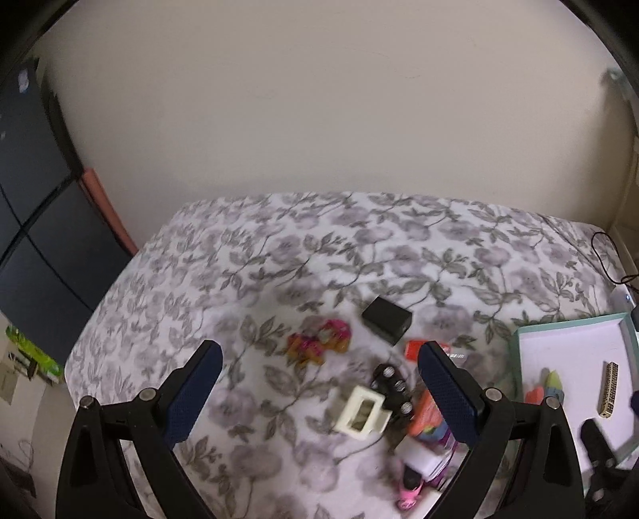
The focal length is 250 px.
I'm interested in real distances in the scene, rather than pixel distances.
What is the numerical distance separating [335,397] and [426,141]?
47.2 cm

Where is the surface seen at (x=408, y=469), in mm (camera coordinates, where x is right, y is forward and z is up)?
(89, 175, -194)

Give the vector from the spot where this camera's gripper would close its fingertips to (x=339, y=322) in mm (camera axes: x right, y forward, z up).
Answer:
(24, 150, -21)

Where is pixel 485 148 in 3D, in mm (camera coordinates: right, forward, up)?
(333, 358, 251)

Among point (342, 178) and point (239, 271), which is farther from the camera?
point (342, 178)

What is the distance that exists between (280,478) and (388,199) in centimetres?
50.9

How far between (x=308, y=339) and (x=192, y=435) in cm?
20.9

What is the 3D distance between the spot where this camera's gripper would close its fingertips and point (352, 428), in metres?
0.146

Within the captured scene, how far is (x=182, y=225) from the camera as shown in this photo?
0.634 m

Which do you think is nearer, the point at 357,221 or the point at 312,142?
the point at 357,221

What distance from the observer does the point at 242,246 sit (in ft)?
1.585

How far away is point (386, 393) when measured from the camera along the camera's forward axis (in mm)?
225

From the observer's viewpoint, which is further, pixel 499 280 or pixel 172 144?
pixel 172 144

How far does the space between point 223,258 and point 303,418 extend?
0.350 metres

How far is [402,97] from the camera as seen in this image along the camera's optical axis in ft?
1.169

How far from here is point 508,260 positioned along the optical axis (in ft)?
1.023

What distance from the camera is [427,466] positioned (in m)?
0.140

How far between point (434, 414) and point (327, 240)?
1.073ft

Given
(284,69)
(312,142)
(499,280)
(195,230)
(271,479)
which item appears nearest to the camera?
(271,479)

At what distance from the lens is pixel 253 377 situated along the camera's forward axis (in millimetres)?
290

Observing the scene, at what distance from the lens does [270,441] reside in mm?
229

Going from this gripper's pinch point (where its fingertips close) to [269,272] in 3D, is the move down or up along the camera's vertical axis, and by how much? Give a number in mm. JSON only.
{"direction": "up", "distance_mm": 39}

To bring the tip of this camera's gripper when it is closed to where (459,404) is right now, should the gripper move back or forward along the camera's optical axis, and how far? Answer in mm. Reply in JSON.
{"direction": "back", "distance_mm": 61}

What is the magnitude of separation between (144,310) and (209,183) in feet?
1.517

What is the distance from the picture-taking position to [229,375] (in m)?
0.297

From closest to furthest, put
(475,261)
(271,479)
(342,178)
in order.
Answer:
(271,479) → (475,261) → (342,178)

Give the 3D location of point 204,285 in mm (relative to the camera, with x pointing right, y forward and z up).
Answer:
(-215, 430, -20)
